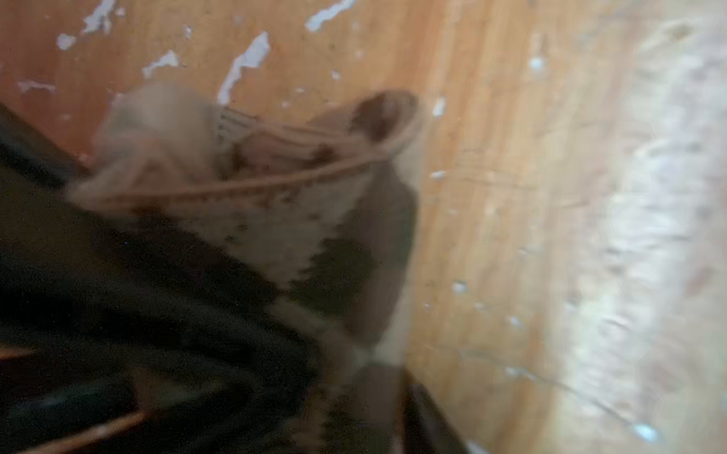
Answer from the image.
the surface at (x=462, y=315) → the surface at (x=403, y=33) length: 68 mm
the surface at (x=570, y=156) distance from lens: 89 mm
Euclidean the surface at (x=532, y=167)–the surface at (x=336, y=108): 49 mm
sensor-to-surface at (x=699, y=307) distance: 88 mm
